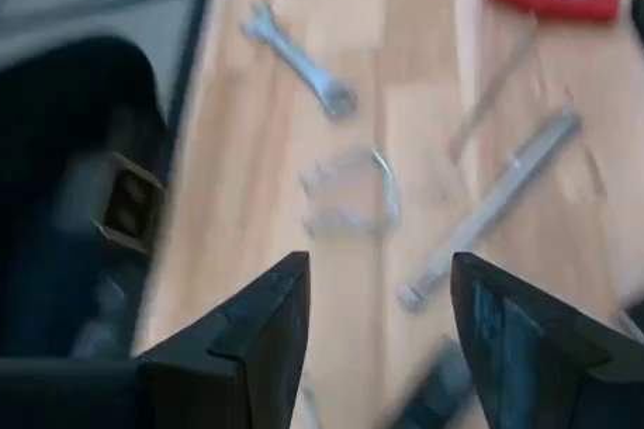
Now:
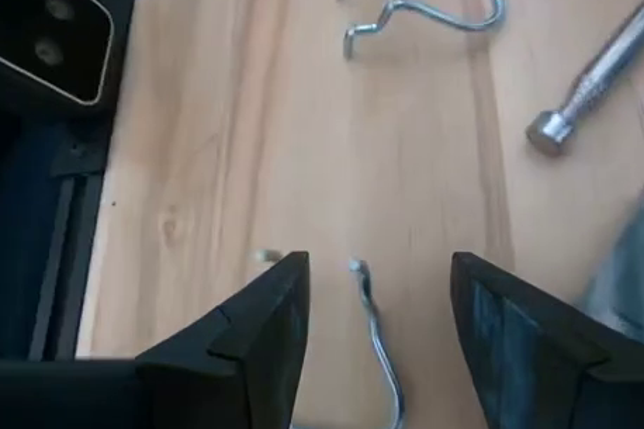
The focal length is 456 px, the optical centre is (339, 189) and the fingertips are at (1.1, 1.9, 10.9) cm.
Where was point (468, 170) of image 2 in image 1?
[365, 314]
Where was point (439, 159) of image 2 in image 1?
[351, 305]
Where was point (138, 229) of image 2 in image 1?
[171, 323]
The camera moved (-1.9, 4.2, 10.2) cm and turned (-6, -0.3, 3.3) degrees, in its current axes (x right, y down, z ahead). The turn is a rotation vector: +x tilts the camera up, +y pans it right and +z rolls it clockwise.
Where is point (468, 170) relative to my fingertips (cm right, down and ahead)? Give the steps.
In image 1: (365, 314)
Lens distortion: small
With the camera's turn undone = (365, 314) rotated by (6, 0.3, -3.3) degrees = (372, 262)
Shift in x = 372 - 468 = -96 px
Pixels from centre = 372 - 339 = 33 px
Depth = (focal length * move right - pixels from centre * move ahead) / shift = (456 * (-1.9) - 33 * 10.2) / (-96) = (-866.4 - 336.6) / (-96) = -1203 / (-96) = 12.5 cm
Right of the camera = (x - centre x) * depth / focal length = (468 - 339) * 12.5 / 456 = 3.5 cm
Down from the camera = (y - centre y) * depth / focal length = (170 - 189) * 12.5 / 456 = -0.5 cm
From the fingertips = (right, down, depth) - fingertips = (3.5, -0.5, 12.5) - (1.1, 1.9, 10.9) = (2.4, -2.4, 1.6) cm
Between the fingers? no
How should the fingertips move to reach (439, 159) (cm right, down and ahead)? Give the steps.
In image 1: (351, 305)
Lens distortion: small
With the camera's turn undone = (351, 305) rotated by (6, 0.3, -3.3) degrees = (358, 254)
Shift in y = 254 - 159 = 95 px
Pixels from centre = 254 - 189 = 65 px
Depth = (focal length * move down - pixels from centre * move ahead) / shift = (456 * 4.2 - 65 * 10.2) / 95 = (1915.2 - 663) / 95 = 1252.2 / 95 = 13.2 cm
Right of the camera = (x - centre x) * depth / focal length = (439 - 339) * 13.2 / 456 = 2.9 cm
Down from the camera = (y - centre y) * depth / focal length = (159 - 189) * 13.2 / 456 = -0.9 cm
From the fingertips = (right, down, depth) - fingertips = (2.9, -0.9, 13.2) - (1.1, 1.9, 10.9) = (1.8, -2.8, 2.3) cm
Between the fingers? no
